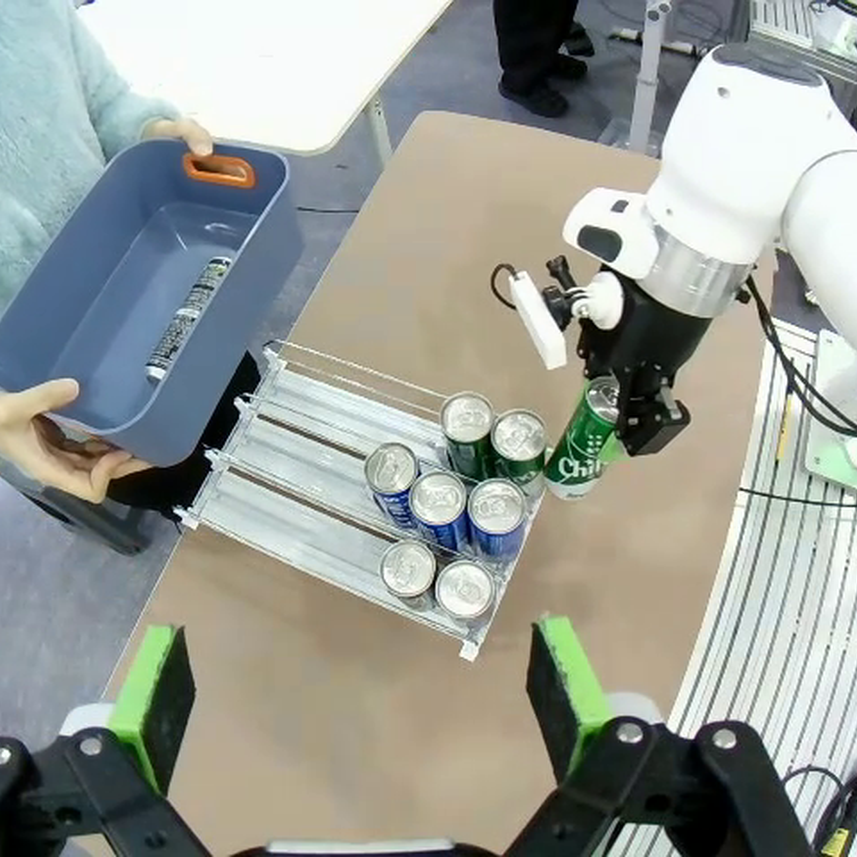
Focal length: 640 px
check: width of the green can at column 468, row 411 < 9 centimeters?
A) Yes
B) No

A

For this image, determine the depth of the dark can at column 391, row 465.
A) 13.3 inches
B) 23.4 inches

B

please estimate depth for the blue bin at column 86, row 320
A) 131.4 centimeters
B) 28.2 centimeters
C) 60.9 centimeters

C

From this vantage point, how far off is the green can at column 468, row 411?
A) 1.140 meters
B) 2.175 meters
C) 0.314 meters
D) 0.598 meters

D

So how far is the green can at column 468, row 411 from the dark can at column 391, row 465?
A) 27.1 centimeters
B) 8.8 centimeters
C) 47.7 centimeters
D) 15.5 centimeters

B

